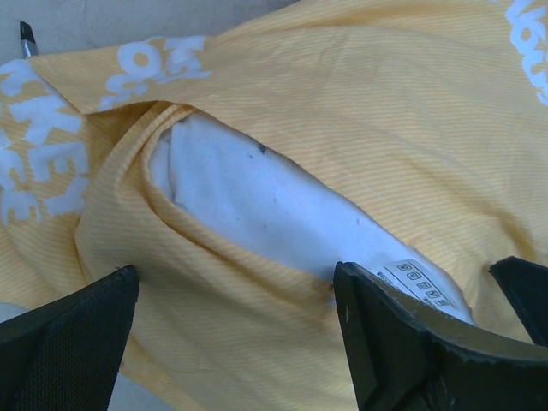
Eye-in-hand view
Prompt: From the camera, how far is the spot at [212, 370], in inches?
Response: 6.7 in

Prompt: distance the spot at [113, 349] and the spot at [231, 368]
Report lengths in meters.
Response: 0.061 m

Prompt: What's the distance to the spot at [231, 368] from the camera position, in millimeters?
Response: 162 mm

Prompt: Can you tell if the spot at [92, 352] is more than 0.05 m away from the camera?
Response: yes

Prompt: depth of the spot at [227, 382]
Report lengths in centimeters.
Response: 17.1 cm

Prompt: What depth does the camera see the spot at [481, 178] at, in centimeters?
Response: 19.7 cm

